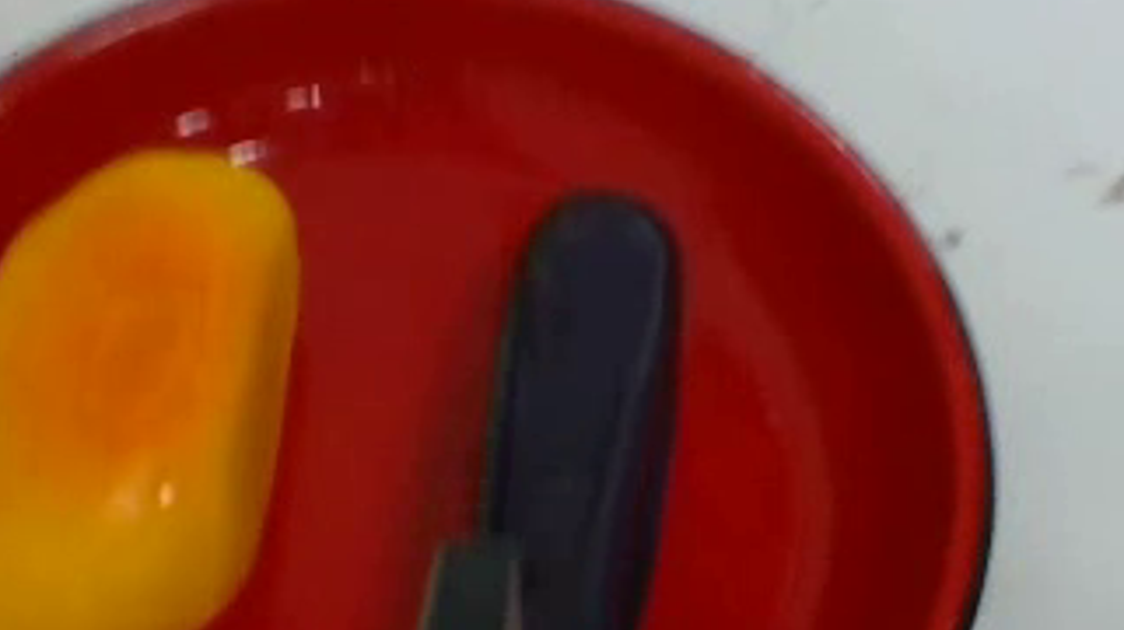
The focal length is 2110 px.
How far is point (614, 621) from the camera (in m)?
0.400
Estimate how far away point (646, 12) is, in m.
0.498
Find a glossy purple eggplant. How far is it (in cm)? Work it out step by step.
Position in the image: (583, 418)
Edge pixels: (483, 490), (660, 514)
Span in the image = sqrt((660 - 483)^2 + (514 - 490)^2) = 179 px
True span ≈ 3.7 cm
Depth = focal length * true span / span in the image = 2110 * 3.7 / 179 = 43.6 cm
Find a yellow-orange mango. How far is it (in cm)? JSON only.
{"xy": [124, 418], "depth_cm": 40.4}
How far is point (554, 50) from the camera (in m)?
0.502
